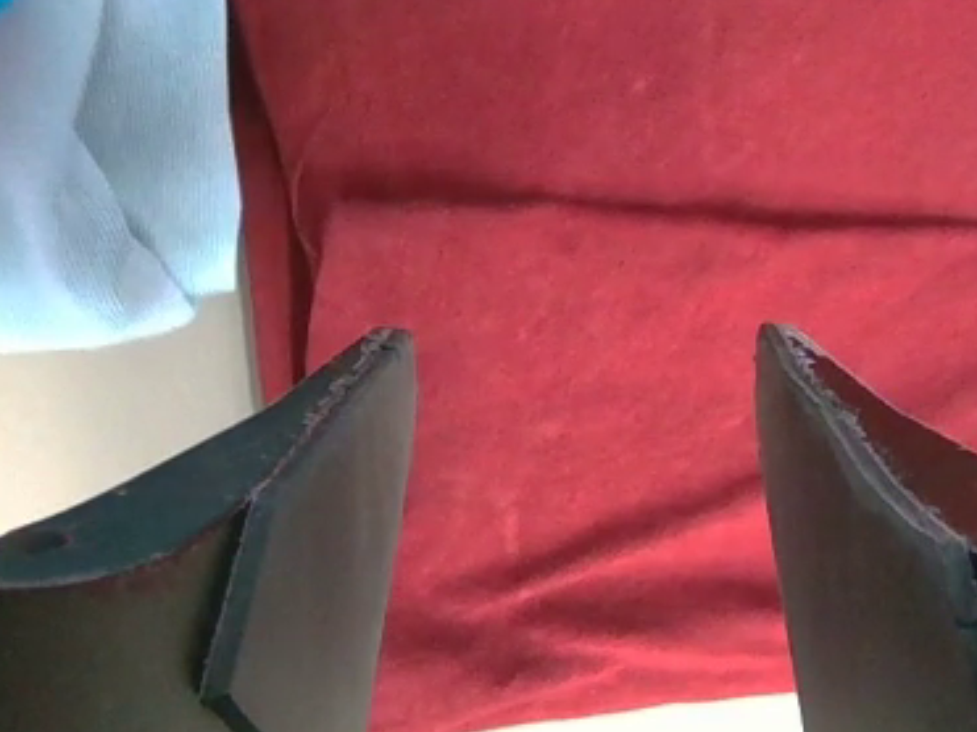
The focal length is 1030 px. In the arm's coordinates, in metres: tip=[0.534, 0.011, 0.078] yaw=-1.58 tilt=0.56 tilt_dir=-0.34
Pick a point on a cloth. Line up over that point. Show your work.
Cloth: pixel (825, 114)
Spot straight below the gripper: (530, 236)
Gap right in the image ≈ 0.058 m
Gap up in the image ≈ 0.021 m
Image right, in the arm's axes = (cos(yaw), sin(yaw)) = (cos(-1.58), sin(-1.58)) = (-0.009, -1.000)
Image up, in the arm's axes = (-sin(yaw), cos(yaw)) = (1.000, -0.009)
Move = gap right × image right + gap up × image up = 0.058 × (-0.009, -1.000) + 0.021 × (1.000, -0.009) = (0.020, -0.058) m
Target = tip + move = (0.534, 0.011) + (0.020, -0.058) = (0.554, -0.047) m
Length of the move = √(0.020² + (-0.058)²) = 0.061 m
Lined up before moving (within 0.02 m)? 0.061 ≥ 0.02, so no
